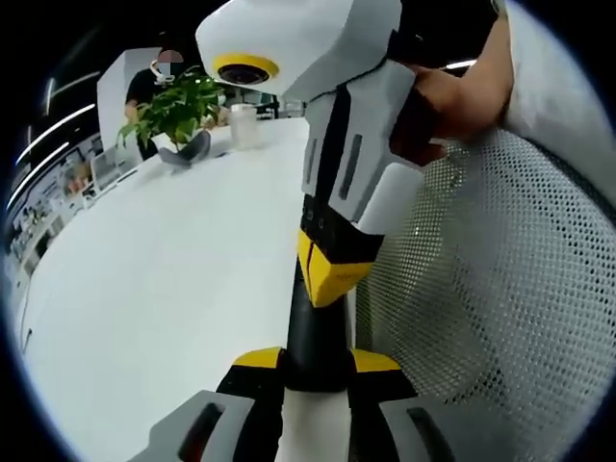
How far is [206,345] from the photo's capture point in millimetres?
126

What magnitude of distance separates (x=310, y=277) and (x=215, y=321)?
0.319 feet

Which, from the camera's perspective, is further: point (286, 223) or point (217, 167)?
point (217, 167)

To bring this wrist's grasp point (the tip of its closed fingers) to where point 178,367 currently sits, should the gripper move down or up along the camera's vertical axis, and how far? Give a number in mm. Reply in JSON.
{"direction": "down", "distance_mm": 41}

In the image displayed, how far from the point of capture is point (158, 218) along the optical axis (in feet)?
0.871

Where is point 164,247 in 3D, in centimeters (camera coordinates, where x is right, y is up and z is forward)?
(-20.1, -0.1, 20.9)

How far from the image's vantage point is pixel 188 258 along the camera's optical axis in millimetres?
196

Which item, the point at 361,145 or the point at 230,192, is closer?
the point at 361,145

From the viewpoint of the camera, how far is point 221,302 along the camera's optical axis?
0.157 m

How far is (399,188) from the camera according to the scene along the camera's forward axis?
6.1 cm

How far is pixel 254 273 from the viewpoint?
18.3 centimetres

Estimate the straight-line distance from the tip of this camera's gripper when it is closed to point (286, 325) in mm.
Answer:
30

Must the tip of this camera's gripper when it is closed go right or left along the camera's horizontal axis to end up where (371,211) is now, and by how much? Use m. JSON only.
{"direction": "right", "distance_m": 0.020}

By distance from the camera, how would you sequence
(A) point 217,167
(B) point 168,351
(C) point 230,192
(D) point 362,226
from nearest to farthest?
(D) point 362,226, (B) point 168,351, (C) point 230,192, (A) point 217,167

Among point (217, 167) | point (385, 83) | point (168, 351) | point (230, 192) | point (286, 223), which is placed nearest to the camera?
point (385, 83)

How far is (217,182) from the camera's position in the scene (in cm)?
35.2

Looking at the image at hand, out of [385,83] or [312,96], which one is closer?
[385,83]

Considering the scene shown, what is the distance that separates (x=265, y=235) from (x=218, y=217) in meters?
0.088

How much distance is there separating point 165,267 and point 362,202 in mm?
228

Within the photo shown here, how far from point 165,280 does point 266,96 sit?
1790 mm

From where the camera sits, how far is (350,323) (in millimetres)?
141

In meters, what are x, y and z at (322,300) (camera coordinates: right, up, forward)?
(0.003, -0.030, 0.112)

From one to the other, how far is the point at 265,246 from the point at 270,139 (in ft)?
1.895

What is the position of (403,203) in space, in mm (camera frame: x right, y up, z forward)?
(30, 15, 65)

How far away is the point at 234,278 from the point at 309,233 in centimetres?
10.8

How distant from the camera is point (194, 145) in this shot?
1.583 ft

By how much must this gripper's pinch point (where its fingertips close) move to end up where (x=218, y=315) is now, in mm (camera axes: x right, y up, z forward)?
(-81, -6, 23)
